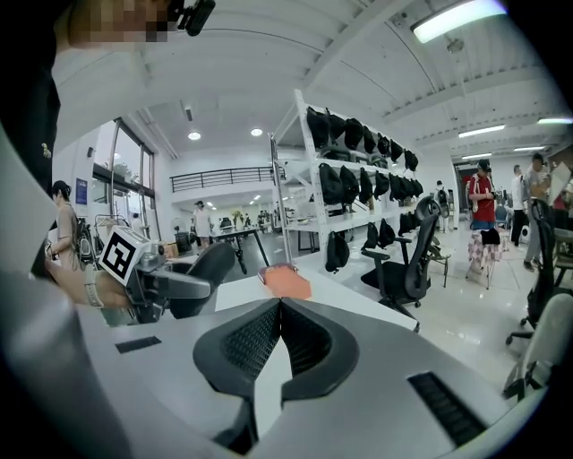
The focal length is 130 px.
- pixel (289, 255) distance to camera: 1335 millimetres
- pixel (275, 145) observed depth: 1213 millimetres
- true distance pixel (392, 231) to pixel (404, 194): 514 millimetres
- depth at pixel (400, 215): 1189 millimetres
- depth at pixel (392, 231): 982 millimetres
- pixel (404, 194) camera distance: 1113 millimetres
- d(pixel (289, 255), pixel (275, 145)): 1098 millimetres
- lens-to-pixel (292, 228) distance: 1150 millimetres
